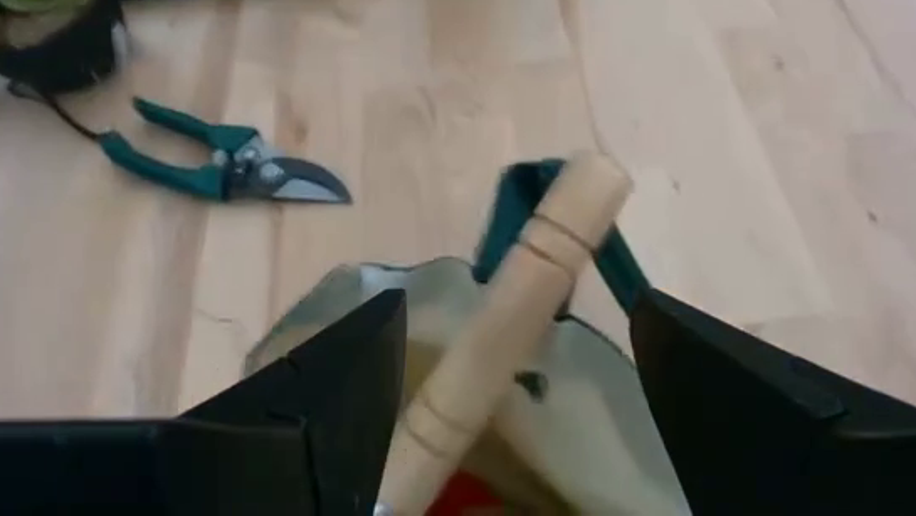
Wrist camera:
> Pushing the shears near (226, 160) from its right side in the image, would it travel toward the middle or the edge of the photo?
the edge
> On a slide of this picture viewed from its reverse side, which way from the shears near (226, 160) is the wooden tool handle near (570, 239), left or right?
left
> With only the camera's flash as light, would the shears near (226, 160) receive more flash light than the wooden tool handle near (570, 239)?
no
